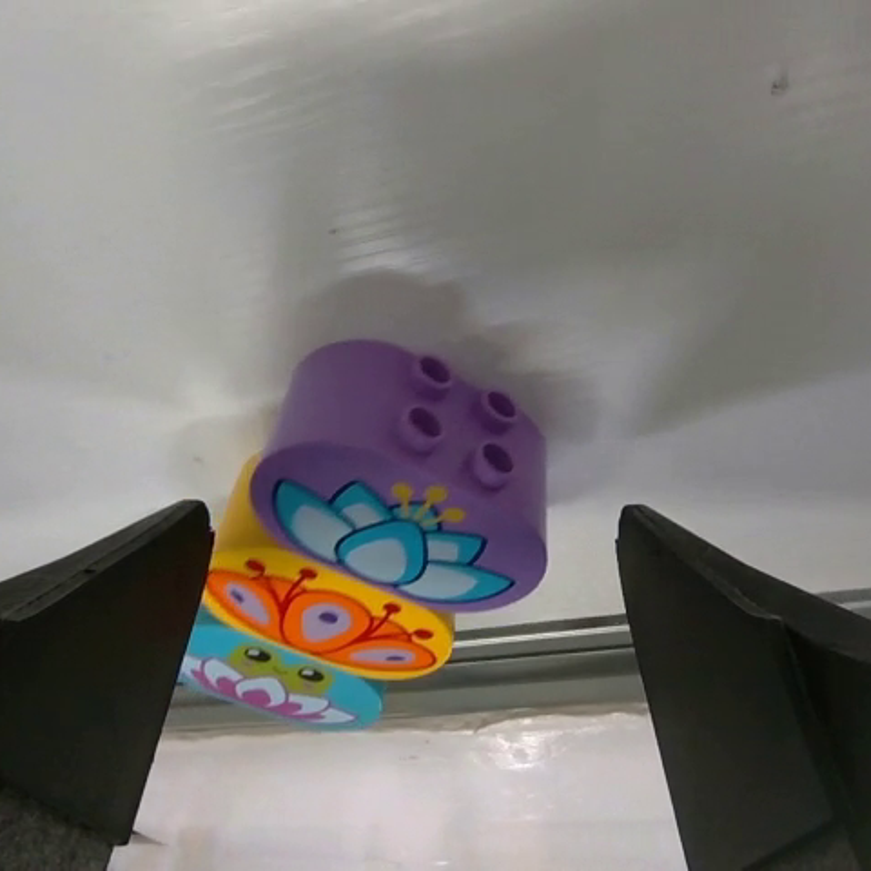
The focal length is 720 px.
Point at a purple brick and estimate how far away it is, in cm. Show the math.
Position in the image: (400, 472)
Edge pixels: (277, 421), (544, 526)
Size in the image = sqrt((544 - 277)^2 + (526 - 421)^2) = 287 px
Actual size: about 5.5 cm
Depth = focal length * actual size / size in the image = 720 * 5.5 / 287 = 13.8 cm
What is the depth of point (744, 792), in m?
0.09
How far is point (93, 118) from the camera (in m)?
0.13
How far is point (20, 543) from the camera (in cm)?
21.7
